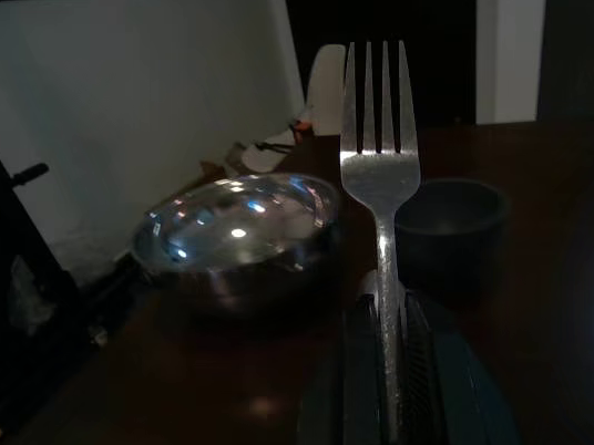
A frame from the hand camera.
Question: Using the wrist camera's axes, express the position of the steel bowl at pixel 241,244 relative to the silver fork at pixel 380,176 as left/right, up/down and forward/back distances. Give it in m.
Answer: 0.096 m left; 0.016 m down; 0.266 m forward

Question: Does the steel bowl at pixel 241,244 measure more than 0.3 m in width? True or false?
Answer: false

